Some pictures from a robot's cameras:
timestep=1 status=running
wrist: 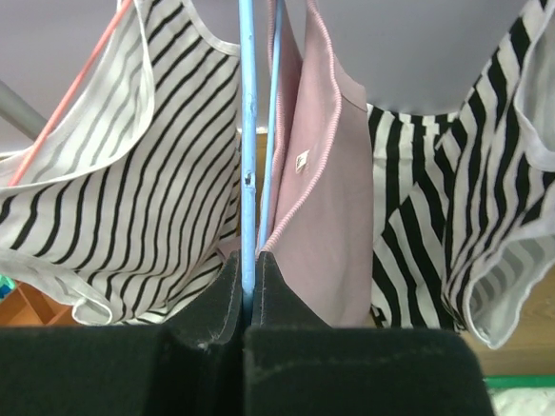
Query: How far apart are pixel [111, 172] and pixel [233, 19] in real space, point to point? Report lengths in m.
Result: 0.254 meters
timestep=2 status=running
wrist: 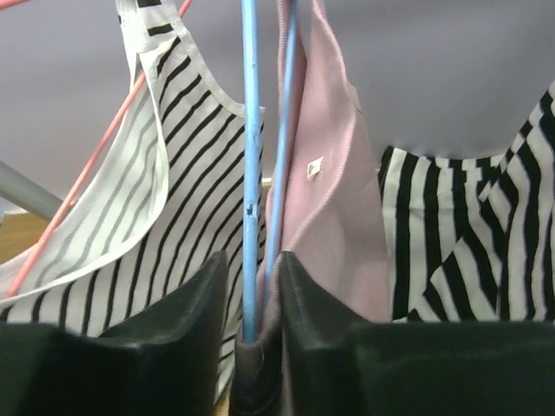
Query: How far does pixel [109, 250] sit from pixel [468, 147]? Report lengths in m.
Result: 0.480 meters
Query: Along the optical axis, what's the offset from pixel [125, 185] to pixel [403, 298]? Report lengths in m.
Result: 0.178 meters
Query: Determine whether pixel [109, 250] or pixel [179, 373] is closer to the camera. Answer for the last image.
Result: pixel [179, 373]
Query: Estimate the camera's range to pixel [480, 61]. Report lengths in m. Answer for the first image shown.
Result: 0.490 meters
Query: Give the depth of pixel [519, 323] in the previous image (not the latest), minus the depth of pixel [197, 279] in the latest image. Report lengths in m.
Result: 0.357 meters
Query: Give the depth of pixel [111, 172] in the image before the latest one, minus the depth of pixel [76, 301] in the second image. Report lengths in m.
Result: 0.051 meters
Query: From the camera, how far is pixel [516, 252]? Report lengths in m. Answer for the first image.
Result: 0.226 meters
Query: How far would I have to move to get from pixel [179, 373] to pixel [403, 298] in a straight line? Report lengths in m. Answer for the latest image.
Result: 0.442 meters
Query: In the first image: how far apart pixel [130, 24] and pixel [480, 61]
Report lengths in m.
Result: 0.431 meters
